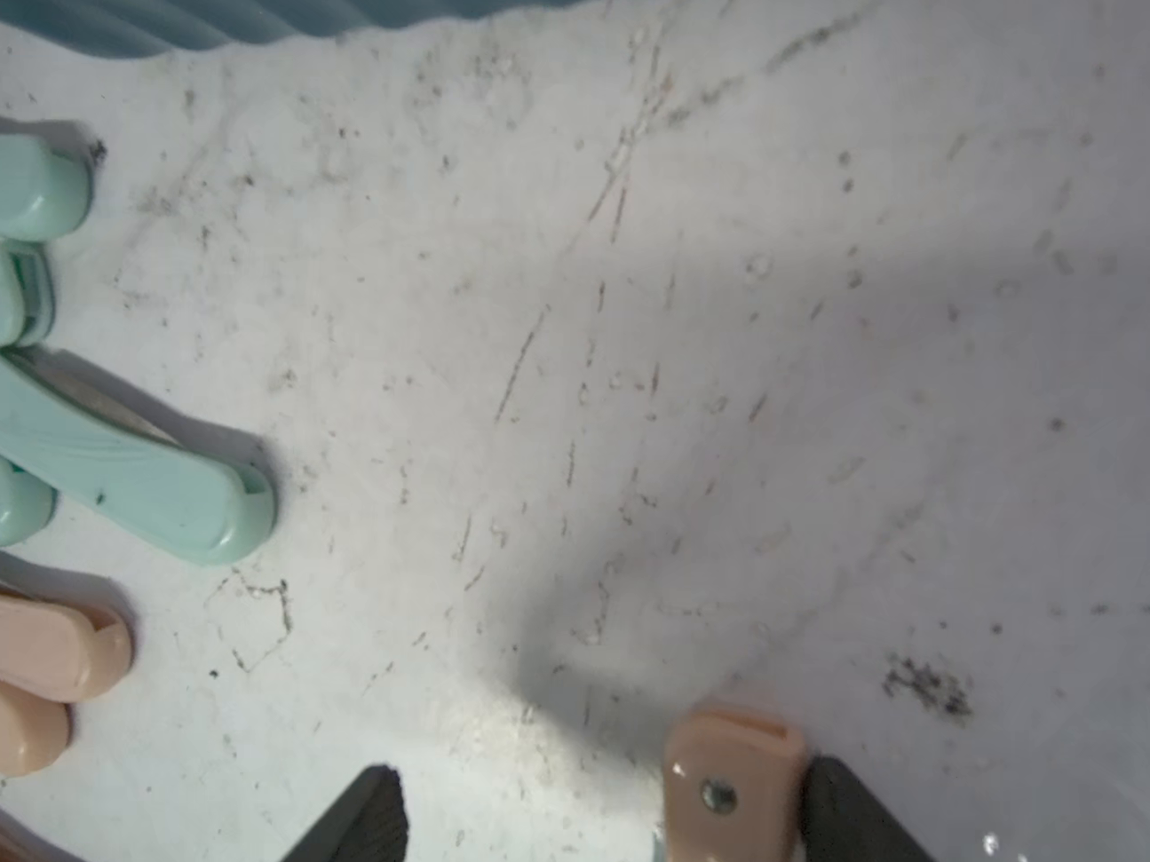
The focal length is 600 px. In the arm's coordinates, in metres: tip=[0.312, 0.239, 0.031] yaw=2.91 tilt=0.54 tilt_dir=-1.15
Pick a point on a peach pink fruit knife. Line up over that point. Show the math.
Peach pink fruit knife: at (730, 838)
Spot straight below the gripper: (625, 754)
Offset right in the image ≈ 0.021 m
Offset up in the image ≈ -0.004 m
Image right, in the arm's axes = (cos(yaw), sin(yaw)) = (cos(2.91), sin(2.91)) = (-0.973, 0.230)
Image up, in the arm's axes = (-sin(yaw), cos(yaw)) = (-0.230, -0.973)
Move = offset right × image right + offset up × image up = 0.021 × (-0.973, 0.230) + (-0.004) × (-0.230, -0.973) = (-0.020, 0.009) m
New position = tip + move = (0.312, 0.239) + (-0.020, 0.009) = (0.292, 0.248) m
Length of the move = √((-0.020)² + 0.009²) = 0.022 m
Already lined up (within 0.02 m)? 0.022 ≥ 0.02, so no
